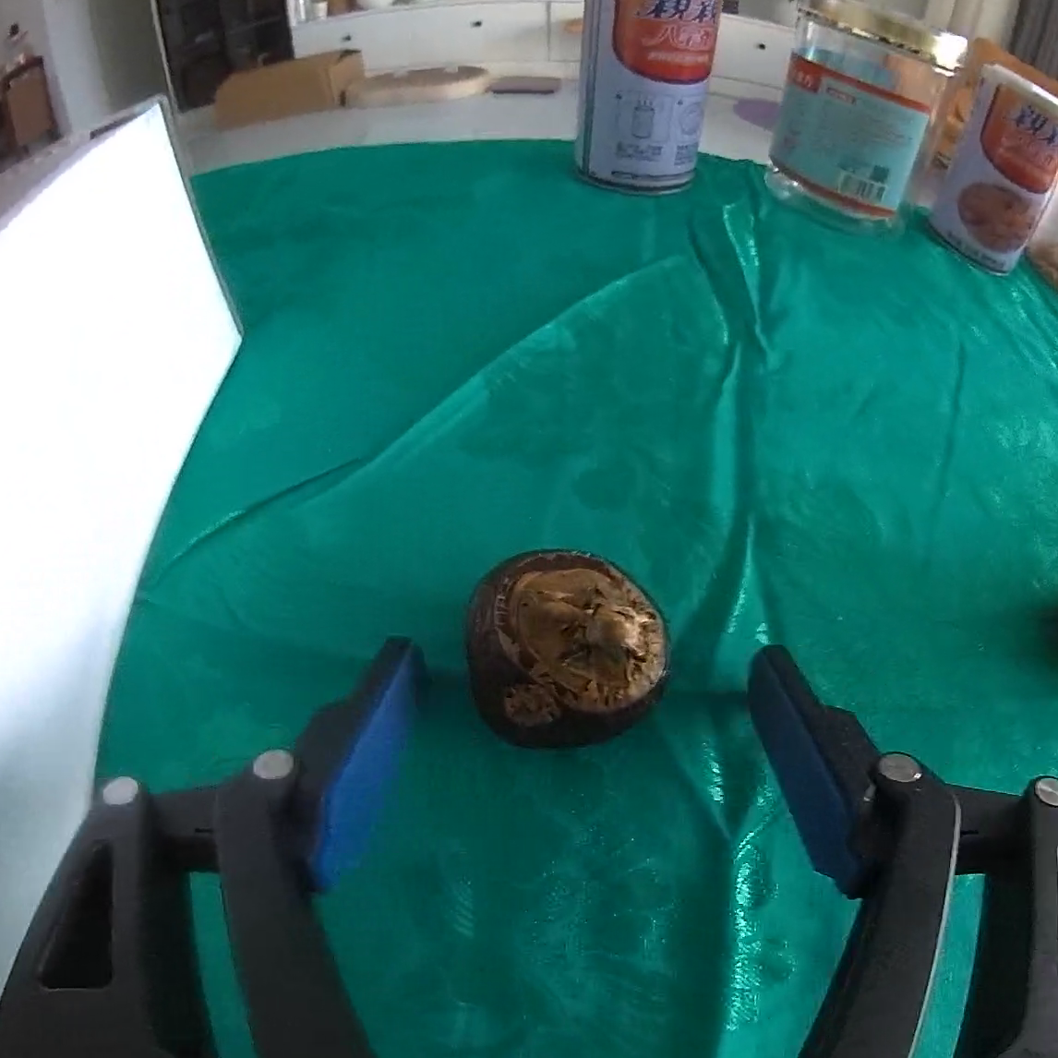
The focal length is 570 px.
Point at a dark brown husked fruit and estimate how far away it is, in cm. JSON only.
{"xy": [568, 644], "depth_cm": 10.1}
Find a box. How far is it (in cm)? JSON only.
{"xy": [295, 86], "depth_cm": 165.4}
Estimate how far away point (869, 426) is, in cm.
17.0
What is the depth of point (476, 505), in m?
0.145
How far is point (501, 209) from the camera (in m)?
0.233
